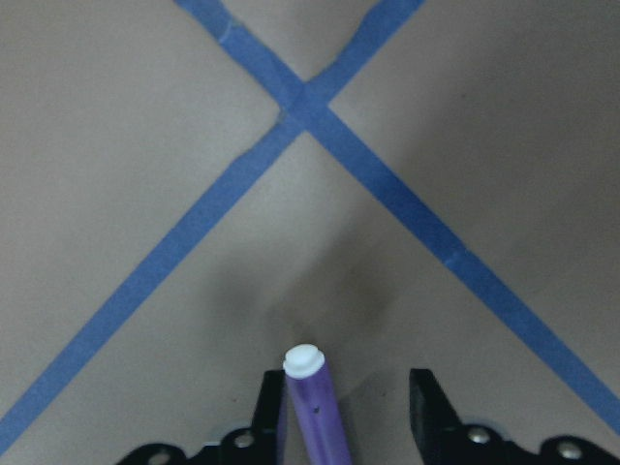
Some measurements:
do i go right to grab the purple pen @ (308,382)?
no

